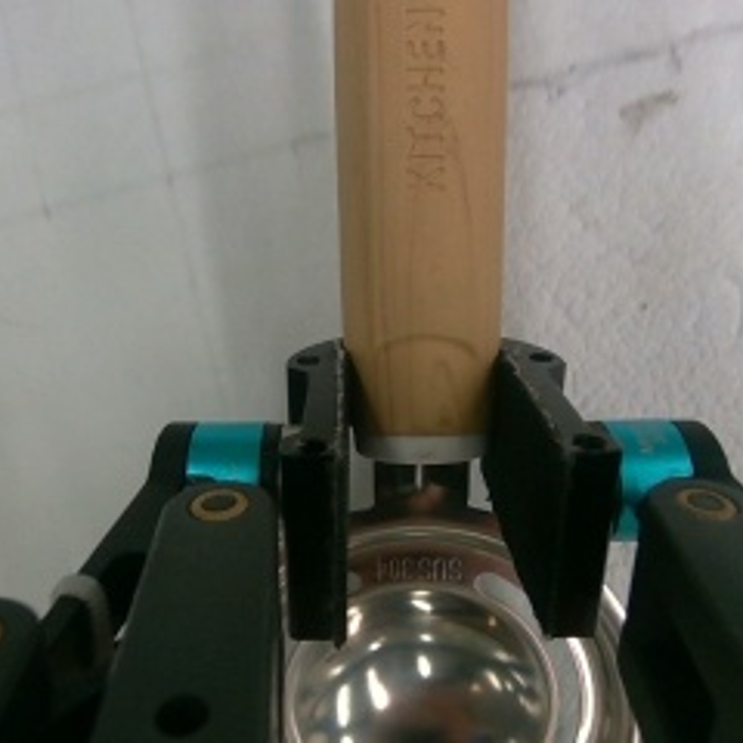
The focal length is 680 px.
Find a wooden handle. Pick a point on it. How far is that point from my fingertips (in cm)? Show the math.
Where the fingertips would meet: at (402, 409), depth ≈ 11.2 cm
Wooden handle: at (419, 47), depth ≈ 8.5 cm
Forward = object depth − fingertip depth = 8.5 − 11.2 = -2.7 cm
Right of the fingertips ≈ 0.0 cm
Down from the fingertips ≈ -4.8 cm
Distance = √(forward² + right² + down²) = √((-2.7)² + 0.0² + (-4.8)²) = 5.5 cm
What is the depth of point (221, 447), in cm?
8.1
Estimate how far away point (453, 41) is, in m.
0.085
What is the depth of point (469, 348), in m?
0.093
